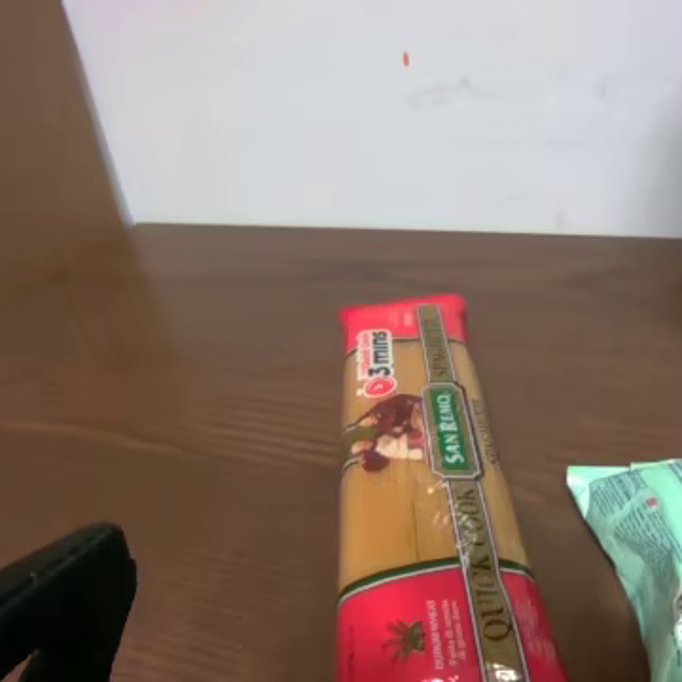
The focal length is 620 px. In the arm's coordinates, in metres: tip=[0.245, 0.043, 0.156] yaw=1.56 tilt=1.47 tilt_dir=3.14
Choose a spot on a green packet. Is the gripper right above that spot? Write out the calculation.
Green packet: pixel (658, 504)
Going straight down, the gripper lands: below the image
Error right in the image ~ 0.090 m
Error up in the image ~ 0.122 m
Image right, in the arm's axes = (cos(yaw), sin(yaw)) = (cos(1.56), sin(1.56)) = (0.011, 1.000)
Image up, in the arm's axes = (-sin(yaw), cos(yaw)) = (-1.000, 0.011)
Move = error right * image right + error up * image up = 0.090 * (0.011, 1.000) + 0.122 * (-1.000, 0.011) = (-0.121, 0.091) m
Goal = tip + move = (0.245, 0.043) + (-0.121, 0.091) = (0.124, 0.134) m
Length of the move = sqrt((-0.121)**2 + 0.091**2) = 0.151 m
Lined up (within 0.02 m)? 0.151 >= 0.02, so no
